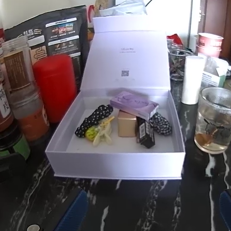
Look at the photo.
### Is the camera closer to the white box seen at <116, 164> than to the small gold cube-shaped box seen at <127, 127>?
Yes.

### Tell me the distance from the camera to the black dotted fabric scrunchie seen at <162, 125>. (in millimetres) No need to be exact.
~359 mm.

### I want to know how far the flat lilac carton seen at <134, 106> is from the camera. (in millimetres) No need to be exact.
~360 mm.

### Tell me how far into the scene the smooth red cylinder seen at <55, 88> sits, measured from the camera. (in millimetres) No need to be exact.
~401 mm.

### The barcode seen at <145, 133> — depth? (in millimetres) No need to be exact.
~331 mm.

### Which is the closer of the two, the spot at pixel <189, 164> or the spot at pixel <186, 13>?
The spot at pixel <189, 164>.

